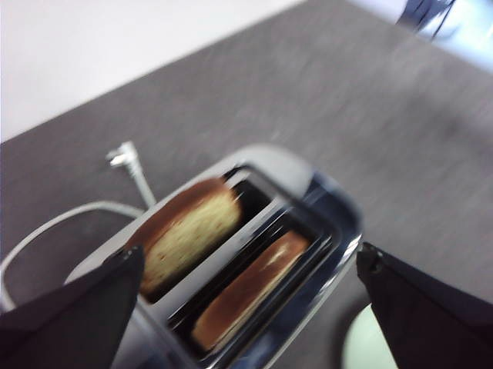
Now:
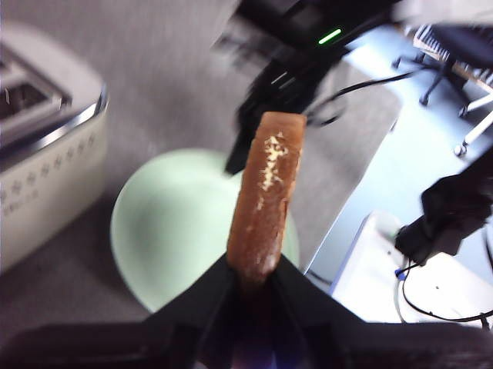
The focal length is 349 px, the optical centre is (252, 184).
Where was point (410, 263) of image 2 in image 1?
out of view
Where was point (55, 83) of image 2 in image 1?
[309, 210]
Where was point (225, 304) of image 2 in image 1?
on the gripper
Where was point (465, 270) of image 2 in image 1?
out of view
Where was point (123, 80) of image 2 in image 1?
[312, 150]
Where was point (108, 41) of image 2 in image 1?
[291, 109]
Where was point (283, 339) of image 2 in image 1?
on the gripper
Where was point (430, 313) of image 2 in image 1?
out of view
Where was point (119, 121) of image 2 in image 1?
hidden
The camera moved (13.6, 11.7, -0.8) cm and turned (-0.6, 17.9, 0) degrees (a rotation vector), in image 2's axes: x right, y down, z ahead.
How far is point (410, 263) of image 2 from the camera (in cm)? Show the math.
Same point in image 1: out of view, so can't triangulate
Estimated depth ≈ 55.8 cm
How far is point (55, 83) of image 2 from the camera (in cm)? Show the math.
Same point in image 1: (309, 210)
Lens distortion: small
Without the rotation = (309, 210) rotated by (0.6, -17.9, 0) degrees = (199, 206)
Shift in x = 199 − 55 = 144 px
Pixels from centre = 199 − 252 = -53 px
Depth = (focal length × move right − pixels from centre × move ahead) / shift = (349 × 13.6 − (-53) × (-0.8)) / 144 = (4746.4 − 42.4) / 144 = 4704 / 144 = 32.7 cm
